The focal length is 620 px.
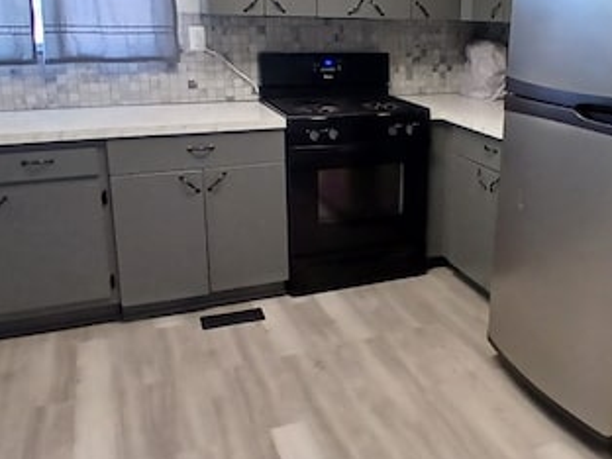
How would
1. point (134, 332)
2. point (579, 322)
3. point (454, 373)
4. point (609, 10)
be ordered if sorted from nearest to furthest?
1. point (609, 10)
2. point (579, 322)
3. point (454, 373)
4. point (134, 332)

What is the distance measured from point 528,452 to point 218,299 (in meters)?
1.64

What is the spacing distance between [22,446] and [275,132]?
1.52 m

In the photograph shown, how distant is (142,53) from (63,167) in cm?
74

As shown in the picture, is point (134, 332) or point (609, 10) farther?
point (134, 332)

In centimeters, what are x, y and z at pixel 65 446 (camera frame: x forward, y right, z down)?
(229, -76, 69)

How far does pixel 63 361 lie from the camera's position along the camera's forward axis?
2.79 m

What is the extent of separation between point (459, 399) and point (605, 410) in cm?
57

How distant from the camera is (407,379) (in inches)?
98.1

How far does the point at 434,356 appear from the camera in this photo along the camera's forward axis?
2635 millimetres

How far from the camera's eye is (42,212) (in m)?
2.83

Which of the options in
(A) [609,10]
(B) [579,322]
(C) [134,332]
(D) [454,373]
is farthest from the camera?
(C) [134,332]

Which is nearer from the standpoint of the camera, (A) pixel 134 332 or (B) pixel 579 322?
(B) pixel 579 322

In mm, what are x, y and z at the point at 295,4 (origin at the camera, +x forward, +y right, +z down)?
(3085, -47, -1142)

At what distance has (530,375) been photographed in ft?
7.43

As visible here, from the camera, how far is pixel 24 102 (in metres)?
3.16

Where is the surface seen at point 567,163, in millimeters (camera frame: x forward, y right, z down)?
(1911, 856, -213)

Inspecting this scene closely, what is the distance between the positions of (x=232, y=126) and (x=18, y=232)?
3.18 ft

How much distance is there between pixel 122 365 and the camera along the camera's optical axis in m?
2.74

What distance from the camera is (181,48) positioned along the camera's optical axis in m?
3.25

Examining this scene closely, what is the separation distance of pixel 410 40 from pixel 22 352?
250cm

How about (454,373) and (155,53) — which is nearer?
(454,373)

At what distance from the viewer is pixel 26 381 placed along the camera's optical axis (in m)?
2.67
